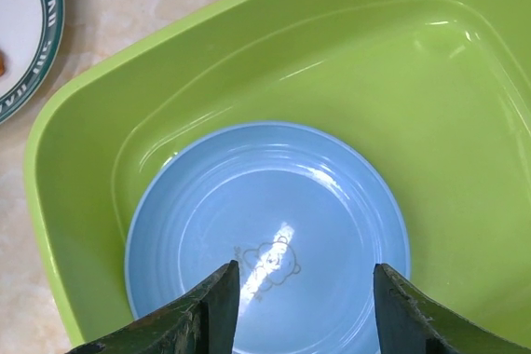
[request] I'm aiming for the blue plate @ <268, 198>: left or right from here?
[reply] left
[request] My fingers vs the lime-green rectangular plastic basin @ <474, 85>: how far apart, left to right, in inches?
[reply] 5.0 right
[request] how far do I still have to push forward to be even with the blue plate @ <268, 198>
Measure in inches. Number only.
[reply] 5.2
